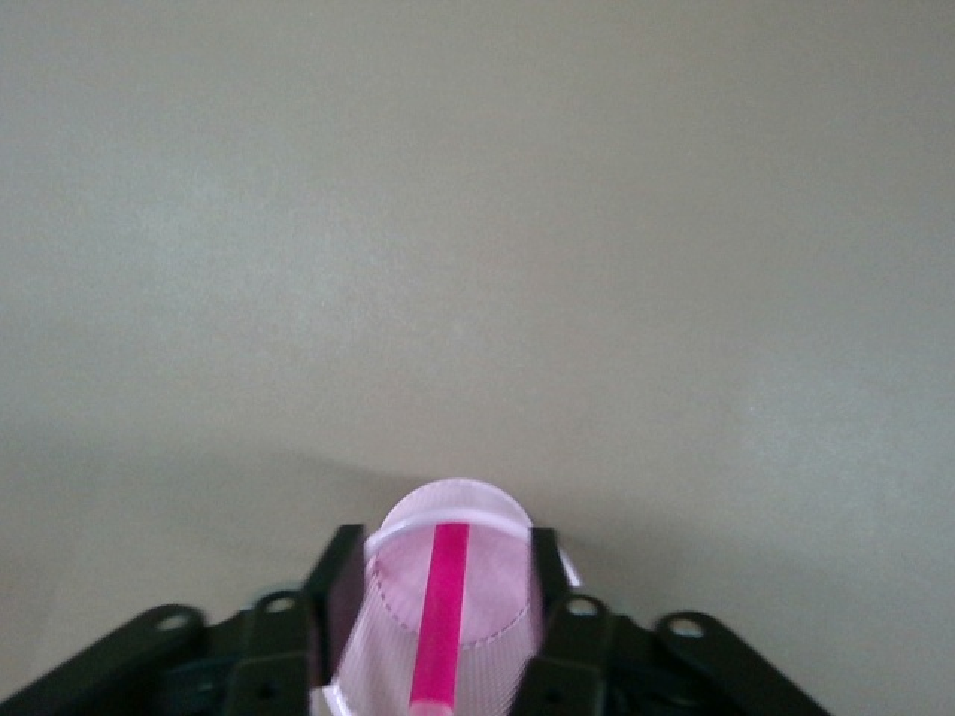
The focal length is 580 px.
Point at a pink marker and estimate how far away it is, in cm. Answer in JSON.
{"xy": [439, 640], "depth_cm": 19.4}
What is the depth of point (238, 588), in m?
0.278
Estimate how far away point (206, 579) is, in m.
0.277
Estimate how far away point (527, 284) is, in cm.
29.3
